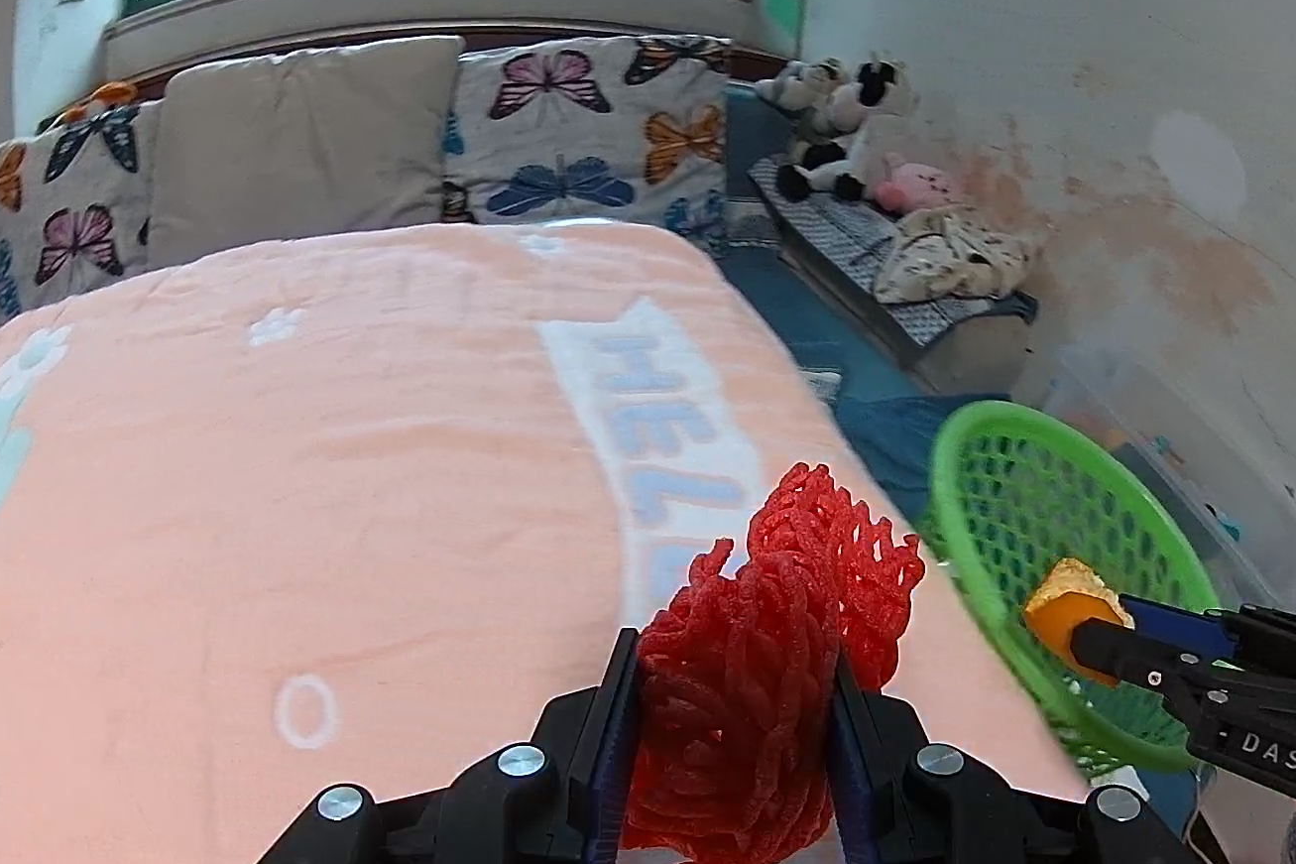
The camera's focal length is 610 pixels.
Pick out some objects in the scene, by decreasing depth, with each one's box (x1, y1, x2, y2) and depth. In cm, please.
1. pink plush toy: [873, 155, 965, 215]; 104.3 cm
2. black and white plush toy: [776, 59, 916, 201]; 102.8 cm
3. butterfly print pillow: [440, 35, 730, 244]; 96.2 cm
4. beige cloth: [873, 205, 1036, 305]; 92.3 cm
5. green plastic basket: [930, 402, 1218, 777]; 43.4 cm

